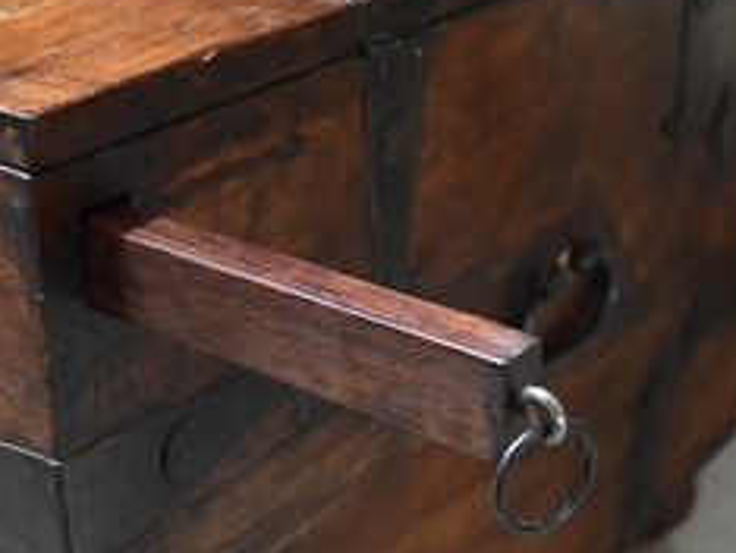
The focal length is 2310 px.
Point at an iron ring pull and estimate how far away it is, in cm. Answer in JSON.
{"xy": [548, 438], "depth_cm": 79.7}
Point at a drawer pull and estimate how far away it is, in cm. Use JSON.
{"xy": [338, 337], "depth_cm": 82.8}
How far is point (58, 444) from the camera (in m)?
0.906
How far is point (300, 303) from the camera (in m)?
0.830
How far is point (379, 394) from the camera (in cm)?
83.0
